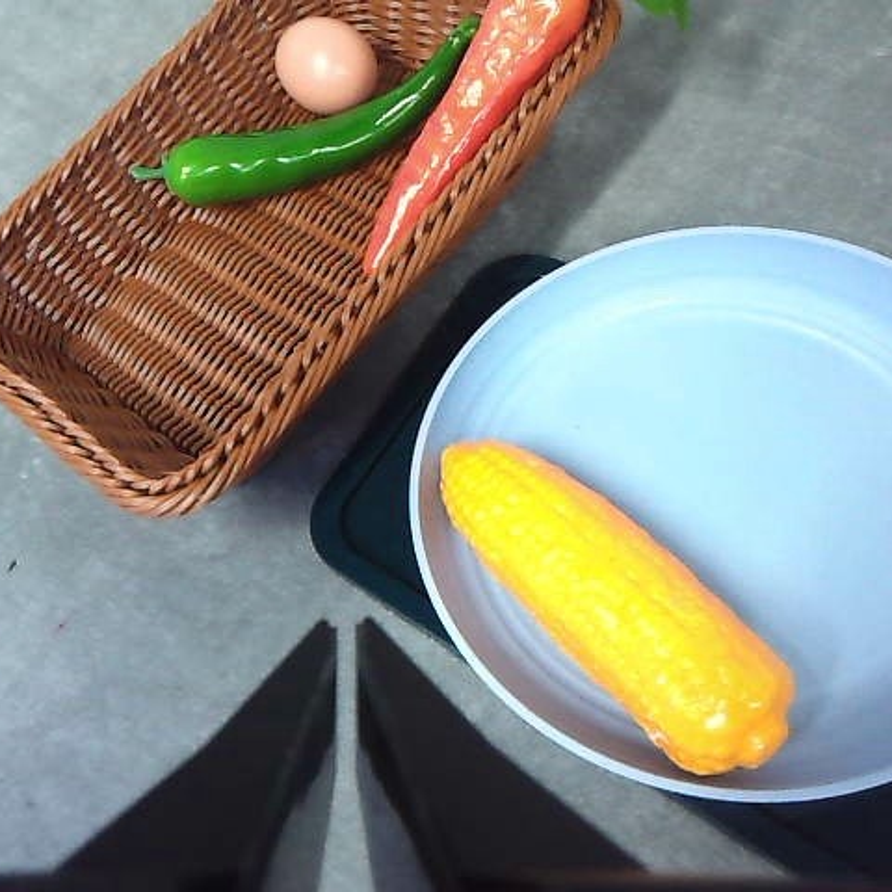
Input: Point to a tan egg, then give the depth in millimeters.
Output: (327,60), 396 millimeters
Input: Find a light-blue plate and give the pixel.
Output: (701,372)
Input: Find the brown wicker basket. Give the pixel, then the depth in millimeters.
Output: (123,298), 421 millimeters
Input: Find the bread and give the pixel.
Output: I can't tell, because I don't see any bread.
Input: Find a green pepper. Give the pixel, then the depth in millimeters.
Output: (292,153), 392 millimeters
